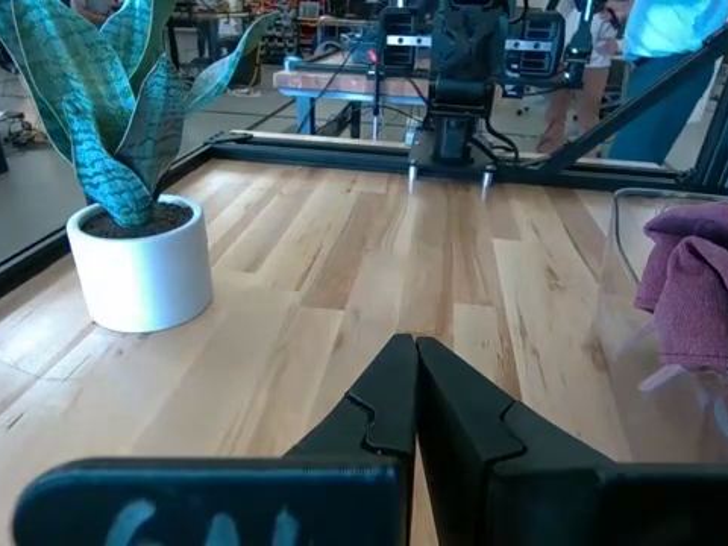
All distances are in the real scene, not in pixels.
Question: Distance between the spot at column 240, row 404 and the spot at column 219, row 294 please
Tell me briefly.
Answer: Looks like 0.127 m.

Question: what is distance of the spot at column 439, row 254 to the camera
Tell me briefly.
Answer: 0.467 m or so.

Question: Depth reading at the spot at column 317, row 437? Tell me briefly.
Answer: Close to 0.064 m.

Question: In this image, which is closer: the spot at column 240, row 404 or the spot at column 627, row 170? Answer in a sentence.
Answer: It looks like the spot at column 240, row 404 is nearer.

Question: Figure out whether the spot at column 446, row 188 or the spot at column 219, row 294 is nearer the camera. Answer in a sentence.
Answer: It looks like the spot at column 219, row 294 is nearer.

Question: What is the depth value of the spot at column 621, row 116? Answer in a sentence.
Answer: The camera is 0.680 m from the spot at column 621, row 116.

